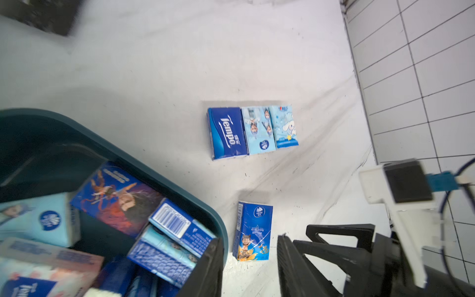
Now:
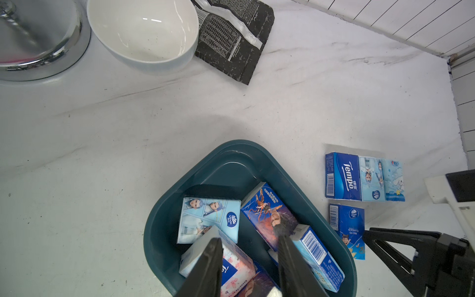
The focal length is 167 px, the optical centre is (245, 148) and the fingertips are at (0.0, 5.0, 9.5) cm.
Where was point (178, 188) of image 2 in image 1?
out of view
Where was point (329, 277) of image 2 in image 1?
[194, 246]
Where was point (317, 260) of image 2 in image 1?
[176, 234]
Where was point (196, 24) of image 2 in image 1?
out of view
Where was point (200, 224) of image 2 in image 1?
out of view
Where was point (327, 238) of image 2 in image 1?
[192, 205]
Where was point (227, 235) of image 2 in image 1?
[44, 242]
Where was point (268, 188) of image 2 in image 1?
[111, 167]
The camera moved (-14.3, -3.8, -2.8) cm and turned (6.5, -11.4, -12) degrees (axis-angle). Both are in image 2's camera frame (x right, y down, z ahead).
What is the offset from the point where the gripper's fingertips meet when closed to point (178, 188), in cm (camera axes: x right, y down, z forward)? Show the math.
Match in image 1: out of view, so can't triangulate
Depth ≈ 17.5 cm
Right of the camera ≈ -7.0 cm
Down from the camera ≈ 3.9 cm
From the fingertips = (right, down, depth) - fingertips = (-7.0, 3.9, 17.5) - (0.0, 5.0, 9.5) = (-7.0, -1.1, 8.0) cm
Between the fingers? no
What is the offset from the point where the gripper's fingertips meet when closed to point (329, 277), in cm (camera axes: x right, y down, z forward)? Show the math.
Match in image 1: (194, 246)
Lens distortion: small
With the camera's turn undone = (194, 246) rotated by (-6.5, 11.4, 12) degrees = (205, 257)
Shift in x = 205 - 329 = -124 px
Pixels from centre = 205 - 245 = -40 px
Depth = (focal length × move right - pixels from centre × move ahead) / shift = (167 × (-14.3) - (-40) × (-2.8)) / (-124) = (-2388.1 - 112) / (-124) = -2500.1 / (-124) = 20.2 cm
Right of the camera ≈ 10.1 cm
Down from the camera ≈ 14.5 cm
From the fingertips = (right, down, depth) - fingertips = (10.1, 14.5, 20.2) - (0.0, 5.0, 9.5) = (10.1, 9.5, 10.7) cm
Between the fingers? no
